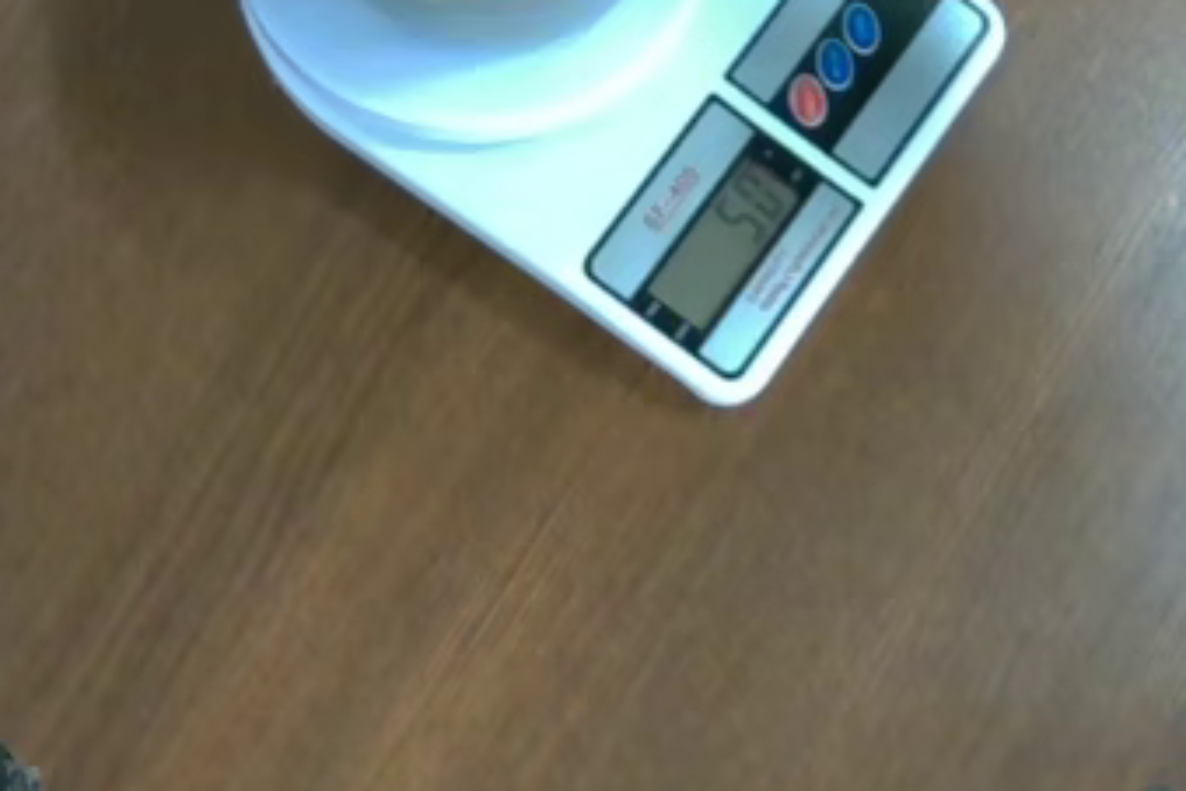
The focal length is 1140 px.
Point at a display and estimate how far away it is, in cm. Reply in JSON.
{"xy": [746, 215], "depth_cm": 33.1}
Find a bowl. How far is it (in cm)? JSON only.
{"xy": [561, 1], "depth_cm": 28.4}
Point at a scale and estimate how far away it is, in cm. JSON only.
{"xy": [676, 148], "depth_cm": 33.1}
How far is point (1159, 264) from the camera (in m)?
0.347
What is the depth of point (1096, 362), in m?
0.341
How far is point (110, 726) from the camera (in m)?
0.323
